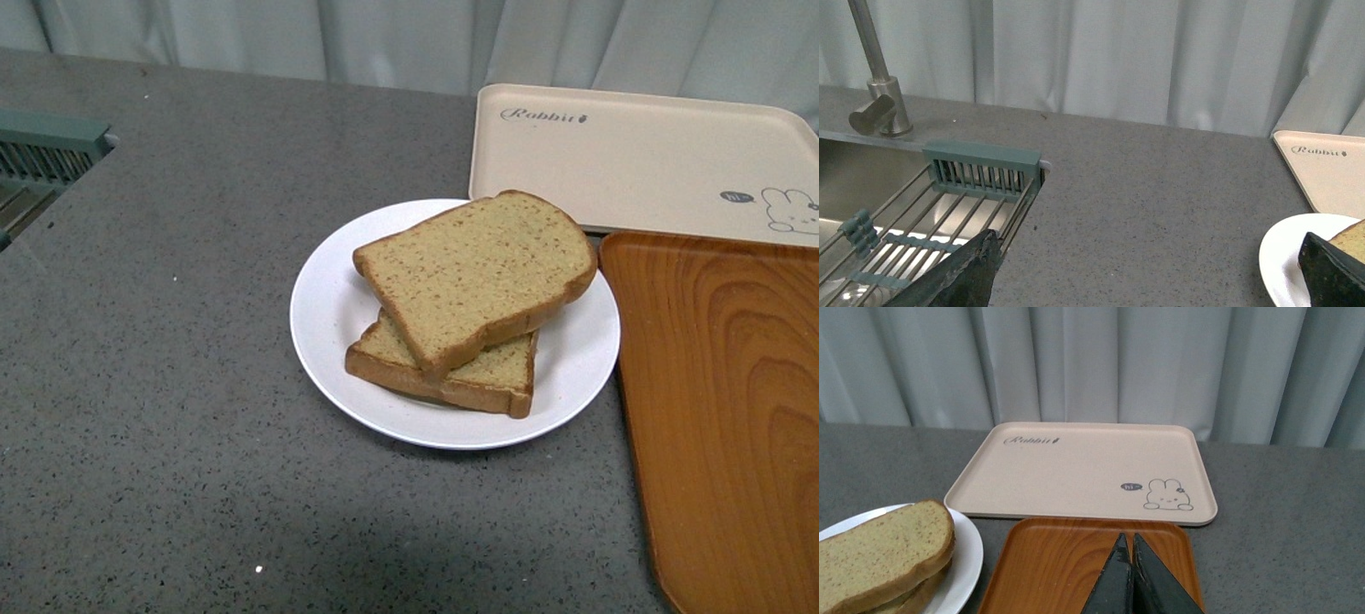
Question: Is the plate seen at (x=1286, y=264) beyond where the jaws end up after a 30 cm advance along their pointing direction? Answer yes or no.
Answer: no

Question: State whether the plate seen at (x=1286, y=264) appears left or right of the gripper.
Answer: right

